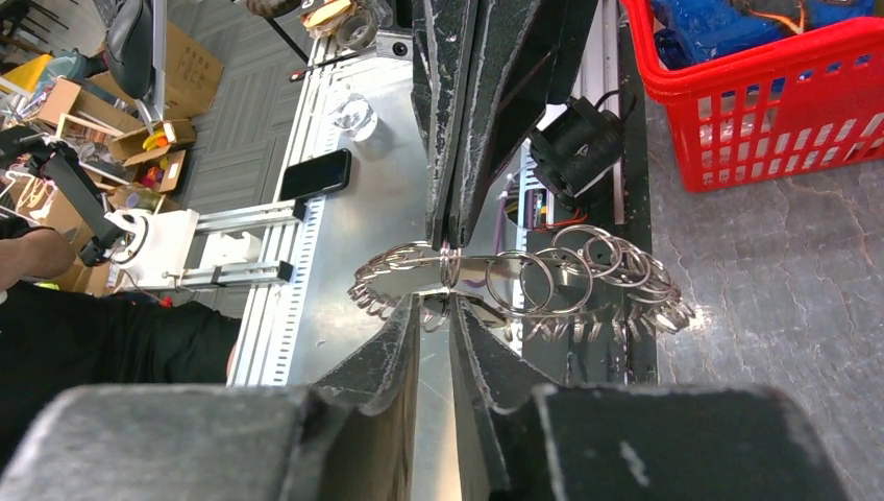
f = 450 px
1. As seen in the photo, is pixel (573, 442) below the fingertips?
Yes.
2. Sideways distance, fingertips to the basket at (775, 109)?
It's 10.4 inches right.
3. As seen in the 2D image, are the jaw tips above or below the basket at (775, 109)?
In the 2D image, the jaw tips are below the basket at (775, 109).
